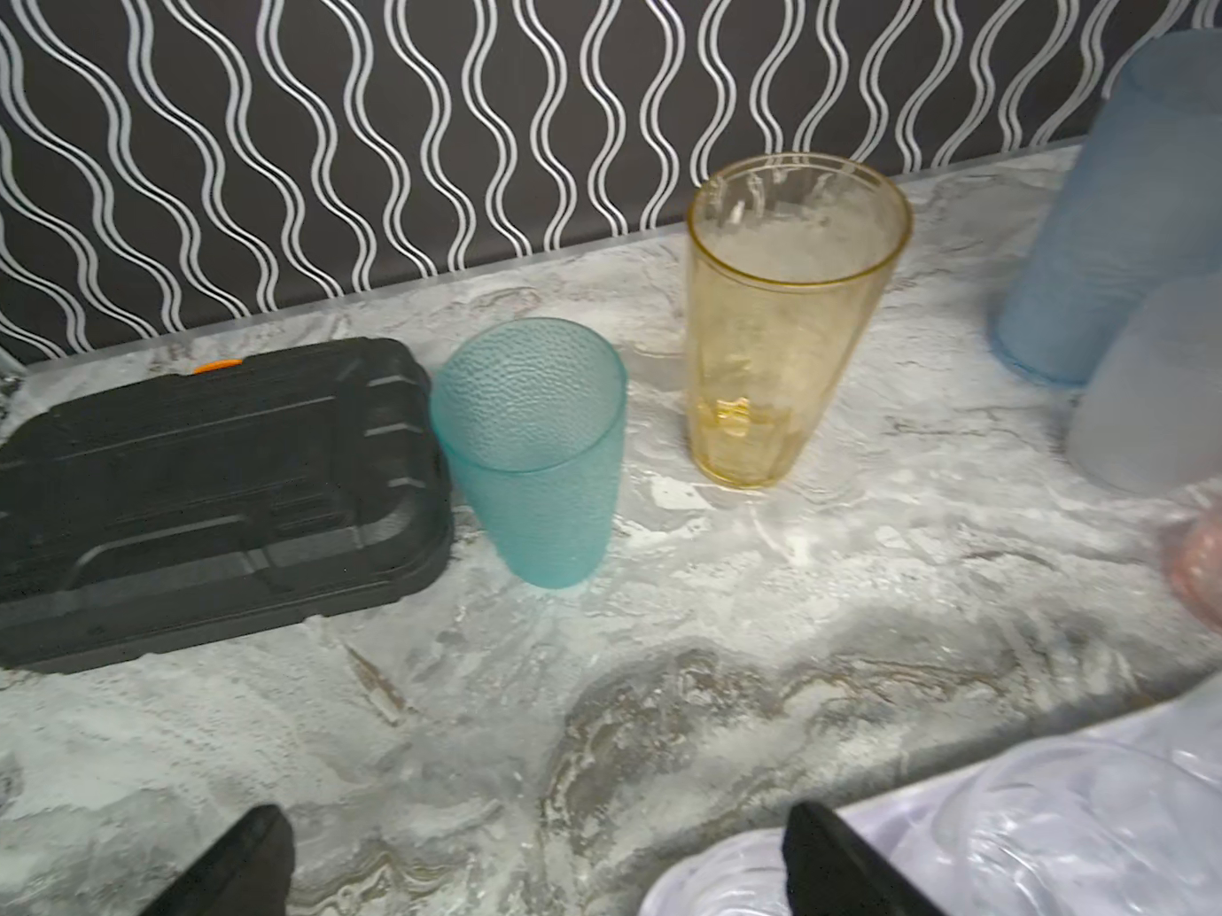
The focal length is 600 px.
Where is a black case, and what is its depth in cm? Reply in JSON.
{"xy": [202, 507], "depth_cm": 28.9}
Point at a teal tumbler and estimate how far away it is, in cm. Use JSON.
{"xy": [527, 400], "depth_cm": 27.5}
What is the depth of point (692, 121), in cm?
44.8
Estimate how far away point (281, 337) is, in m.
0.456
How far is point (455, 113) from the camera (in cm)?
42.3
